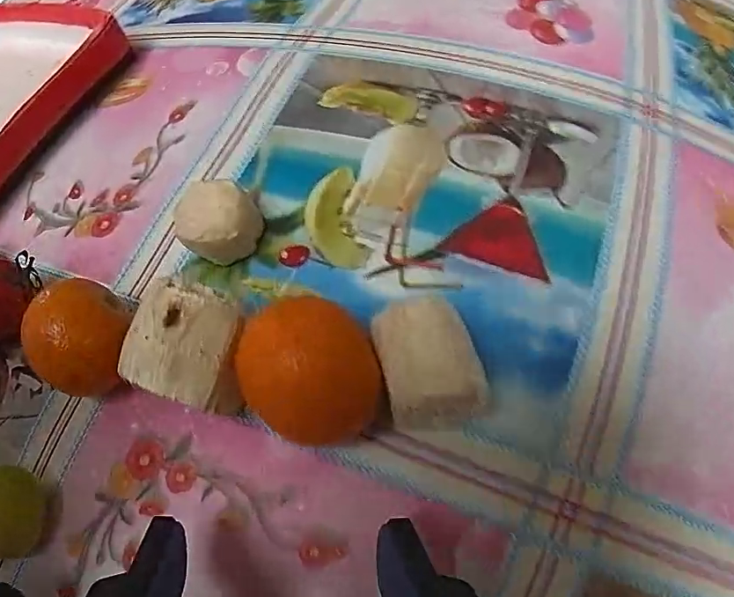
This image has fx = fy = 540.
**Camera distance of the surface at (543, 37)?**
20.9 cm.

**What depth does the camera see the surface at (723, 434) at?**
12.7 cm.

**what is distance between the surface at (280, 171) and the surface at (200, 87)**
7.0 cm.

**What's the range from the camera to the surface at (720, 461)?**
12.3 cm.

